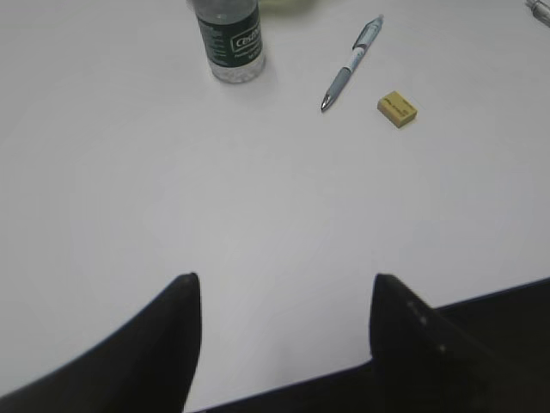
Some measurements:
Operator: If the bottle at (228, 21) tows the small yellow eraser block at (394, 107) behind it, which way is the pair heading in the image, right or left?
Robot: Left
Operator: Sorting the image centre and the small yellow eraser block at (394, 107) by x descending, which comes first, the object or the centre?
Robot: The object
